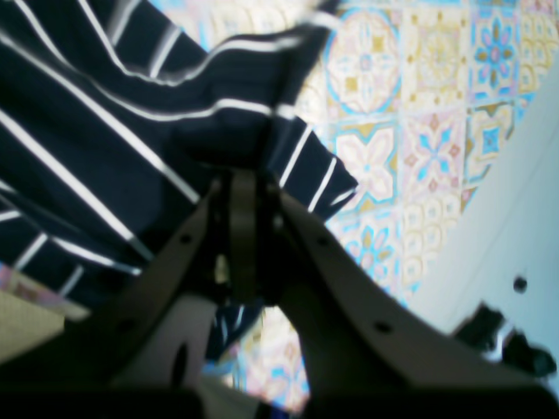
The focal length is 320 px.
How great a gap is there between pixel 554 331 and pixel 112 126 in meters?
0.731

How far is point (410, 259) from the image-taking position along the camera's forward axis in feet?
1.133

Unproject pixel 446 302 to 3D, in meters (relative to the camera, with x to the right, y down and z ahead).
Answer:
(0.195, 0.110, 0.392)

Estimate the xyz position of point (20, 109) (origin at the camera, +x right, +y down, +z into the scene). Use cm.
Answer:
(-12.5, -4.9, 14.3)

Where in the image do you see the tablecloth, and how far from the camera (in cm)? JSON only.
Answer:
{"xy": [432, 145], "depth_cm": 33.3}

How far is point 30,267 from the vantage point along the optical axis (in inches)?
6.26

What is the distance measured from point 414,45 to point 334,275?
300 mm

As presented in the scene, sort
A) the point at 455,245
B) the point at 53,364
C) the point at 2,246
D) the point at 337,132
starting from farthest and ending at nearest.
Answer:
1. the point at 455,245
2. the point at 337,132
3. the point at 2,246
4. the point at 53,364

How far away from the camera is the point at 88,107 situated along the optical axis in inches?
6.21

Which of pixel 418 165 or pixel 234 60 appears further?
pixel 418 165

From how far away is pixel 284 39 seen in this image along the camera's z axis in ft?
0.761

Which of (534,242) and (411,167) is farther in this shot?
(534,242)

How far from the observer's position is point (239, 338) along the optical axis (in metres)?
0.256

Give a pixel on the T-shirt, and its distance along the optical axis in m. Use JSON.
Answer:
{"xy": [53, 145], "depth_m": 0.152}

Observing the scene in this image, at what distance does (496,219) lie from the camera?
41.5 cm

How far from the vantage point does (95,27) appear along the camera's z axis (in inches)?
6.57

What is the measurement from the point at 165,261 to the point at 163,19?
0.584ft

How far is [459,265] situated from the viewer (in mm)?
393

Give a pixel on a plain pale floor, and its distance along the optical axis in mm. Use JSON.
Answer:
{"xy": [531, 222], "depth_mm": 464}

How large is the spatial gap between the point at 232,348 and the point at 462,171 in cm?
30.1
